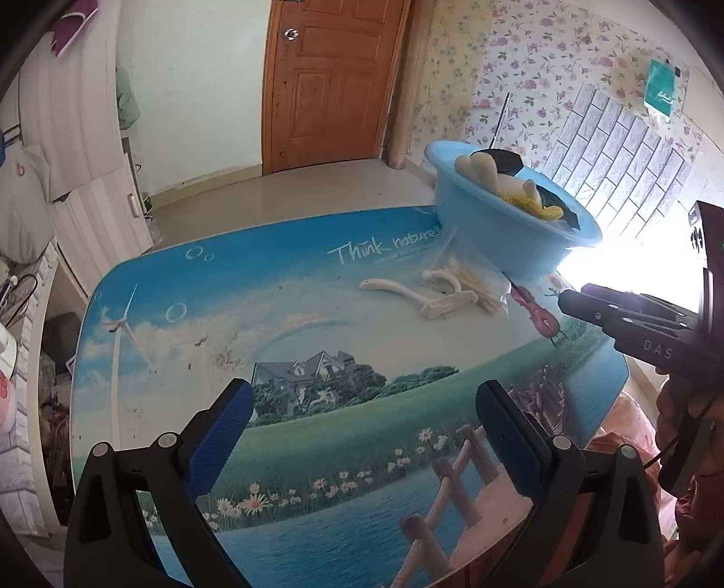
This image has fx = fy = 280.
So how far away from us is the light-blue basin at 506,234 in this picture? A rough figure will do.

10 inches or so.

Which lies at the greater depth: the wooden door at 330,81 or the picture-printed table at 316,325?

The wooden door, it's more distant.

Order the white plastic hook at 424,299 and point 320,133 by distance to the camera: which is closest?

Pretty sure it's the white plastic hook at 424,299.

How far is point 407,297 from where the picture was taken? A rough figure will do.

Looks like 10 inches.

